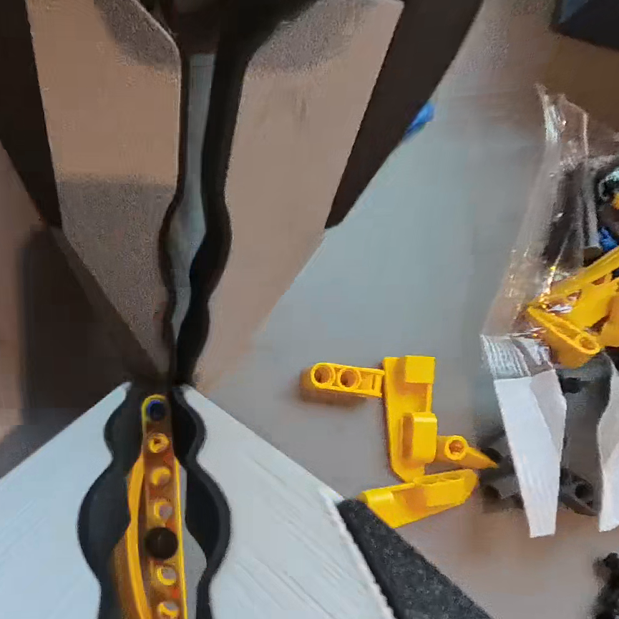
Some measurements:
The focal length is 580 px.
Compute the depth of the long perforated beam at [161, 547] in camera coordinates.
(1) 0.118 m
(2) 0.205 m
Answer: (1) 0.118 m
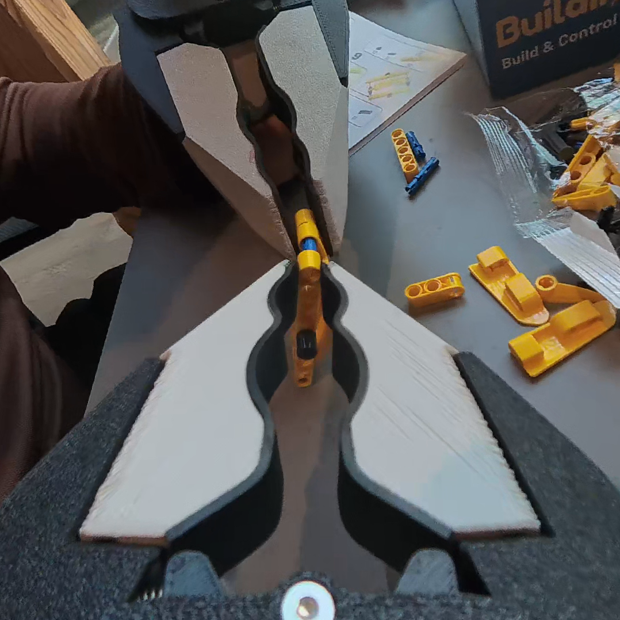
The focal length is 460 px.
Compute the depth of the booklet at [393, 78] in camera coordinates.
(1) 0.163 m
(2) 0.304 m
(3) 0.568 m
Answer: (2) 0.304 m
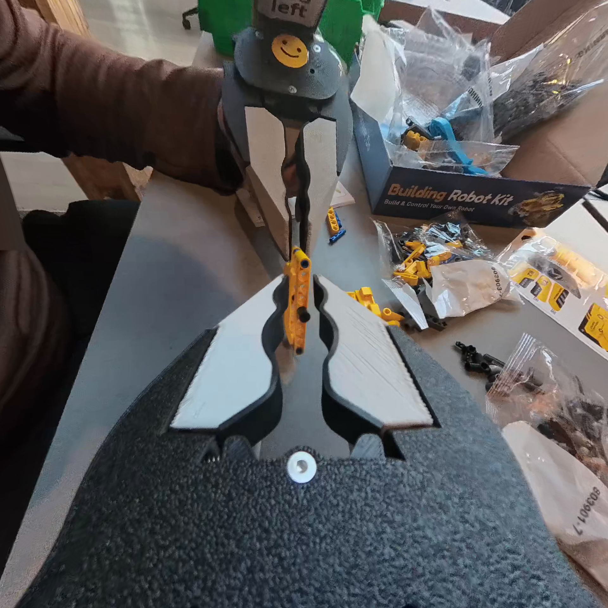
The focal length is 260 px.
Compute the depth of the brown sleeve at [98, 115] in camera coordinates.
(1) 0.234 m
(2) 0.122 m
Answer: (1) 0.234 m
